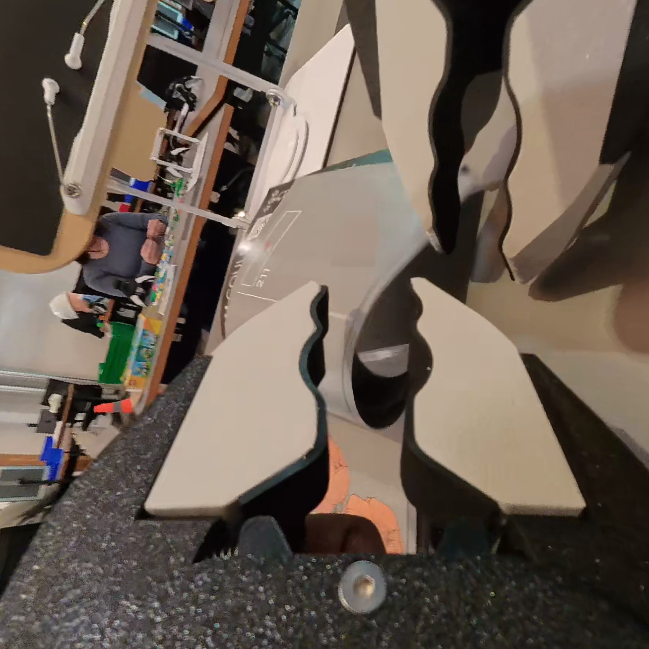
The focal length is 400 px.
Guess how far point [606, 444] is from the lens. Point [606, 444] sits about 0.067 m away.
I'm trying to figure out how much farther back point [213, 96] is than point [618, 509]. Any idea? Something like 1.469 m.
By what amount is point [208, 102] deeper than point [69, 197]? I'd say 1.226 m.
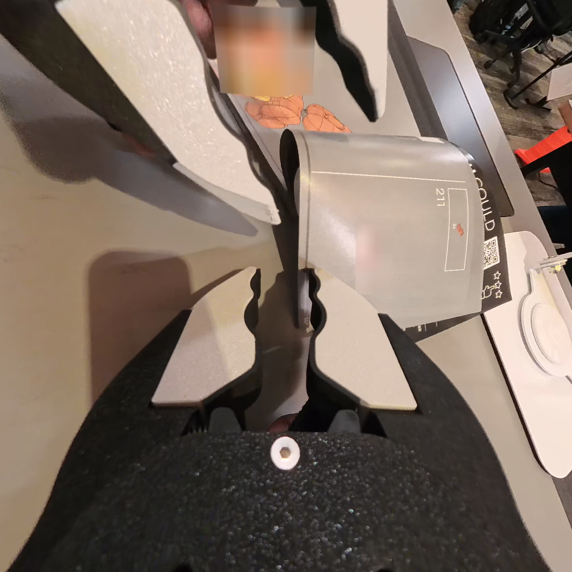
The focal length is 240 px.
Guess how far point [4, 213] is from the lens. Point [4, 213] sits about 0.115 m away.
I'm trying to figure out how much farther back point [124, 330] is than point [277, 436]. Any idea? Something like 0.069 m.
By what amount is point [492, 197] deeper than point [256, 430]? I'd say 0.023 m.
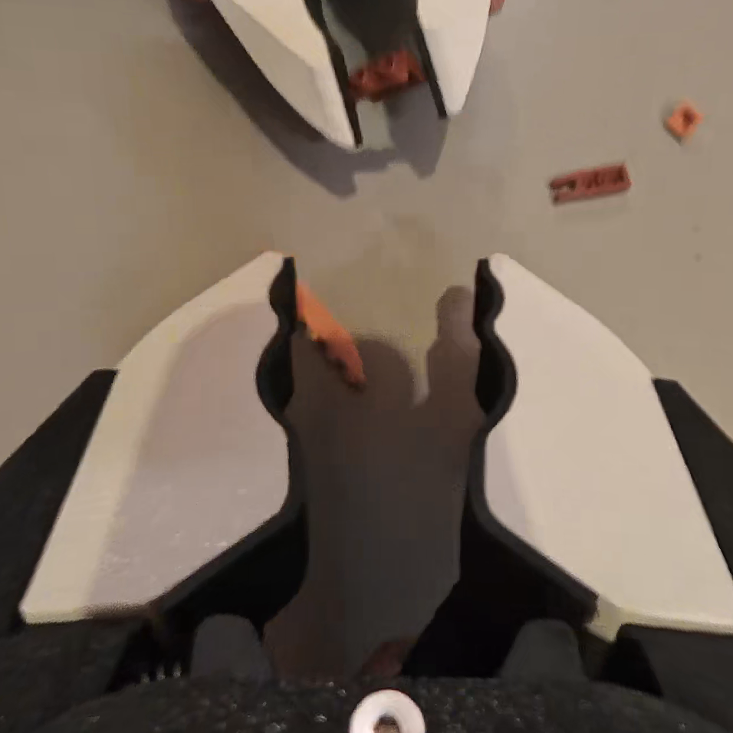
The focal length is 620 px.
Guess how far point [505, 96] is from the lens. Point [505, 96] sits about 0.191 m away.
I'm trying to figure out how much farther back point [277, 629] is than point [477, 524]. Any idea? Something like 0.088 m.
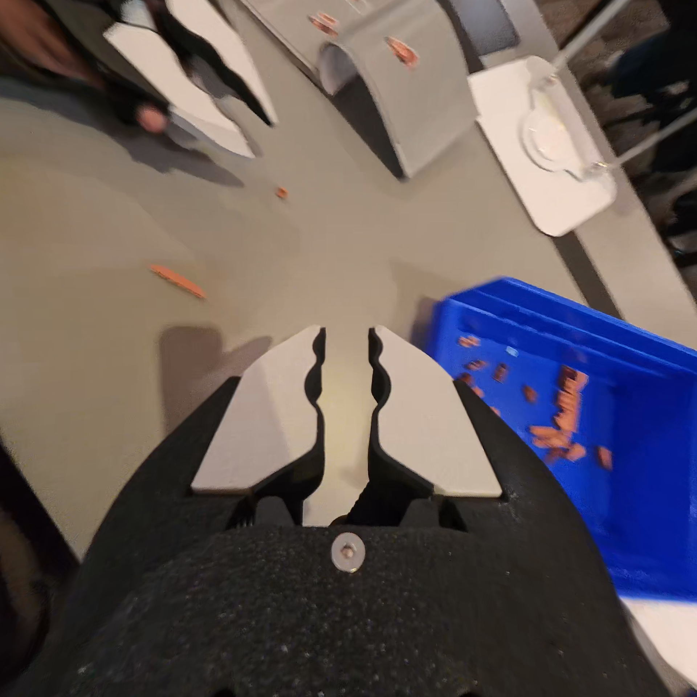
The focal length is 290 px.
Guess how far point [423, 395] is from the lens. Point [423, 395] sits about 0.089 m away.
